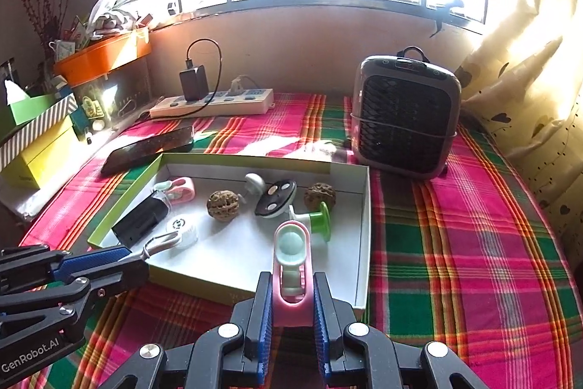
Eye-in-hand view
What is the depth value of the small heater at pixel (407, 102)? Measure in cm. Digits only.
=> 22.2
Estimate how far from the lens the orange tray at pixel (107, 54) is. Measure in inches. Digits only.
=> 14.7
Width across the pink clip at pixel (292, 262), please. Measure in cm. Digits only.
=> 1.8
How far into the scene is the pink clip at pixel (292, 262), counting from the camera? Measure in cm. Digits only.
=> 11.2
